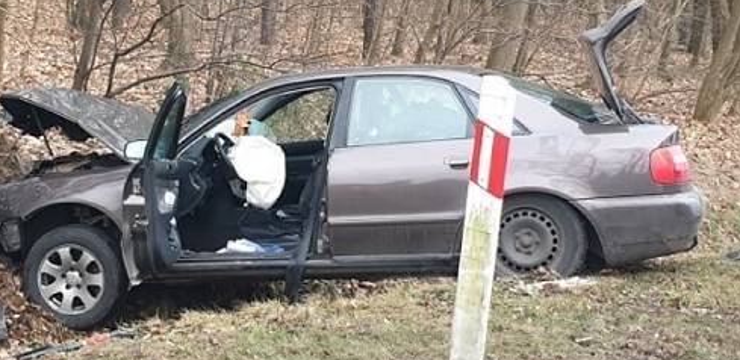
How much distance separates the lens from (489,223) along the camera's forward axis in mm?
4346

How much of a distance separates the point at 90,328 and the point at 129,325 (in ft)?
1.38

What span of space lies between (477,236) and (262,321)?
1847 mm

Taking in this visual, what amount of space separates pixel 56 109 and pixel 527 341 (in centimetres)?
375

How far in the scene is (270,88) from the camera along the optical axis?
7011 millimetres

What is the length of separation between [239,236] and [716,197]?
6.77 meters

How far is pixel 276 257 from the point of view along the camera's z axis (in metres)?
6.74

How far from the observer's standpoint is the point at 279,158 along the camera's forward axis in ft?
23.8

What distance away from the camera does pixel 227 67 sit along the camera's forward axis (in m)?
11.6

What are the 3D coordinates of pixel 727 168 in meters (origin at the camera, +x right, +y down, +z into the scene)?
(4.48, -0.15, 13.97)

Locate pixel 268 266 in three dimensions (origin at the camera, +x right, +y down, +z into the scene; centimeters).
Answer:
(-63, 54, 669)

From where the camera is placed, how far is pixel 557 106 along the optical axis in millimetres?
7165

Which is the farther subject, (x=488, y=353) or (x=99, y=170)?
(x=99, y=170)

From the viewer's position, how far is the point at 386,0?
15.2m

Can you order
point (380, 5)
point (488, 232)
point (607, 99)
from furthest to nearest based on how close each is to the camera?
point (380, 5) → point (607, 99) → point (488, 232)

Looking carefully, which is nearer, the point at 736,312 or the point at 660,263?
the point at 736,312

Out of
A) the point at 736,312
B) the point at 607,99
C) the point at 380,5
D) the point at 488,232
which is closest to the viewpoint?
the point at 488,232

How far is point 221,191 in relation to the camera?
7.36 metres

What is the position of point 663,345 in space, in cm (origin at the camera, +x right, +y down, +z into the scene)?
(141, 80, 533)

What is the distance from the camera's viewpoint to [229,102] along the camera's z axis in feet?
23.4

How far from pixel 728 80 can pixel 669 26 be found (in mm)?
1335

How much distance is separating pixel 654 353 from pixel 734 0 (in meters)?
15.0
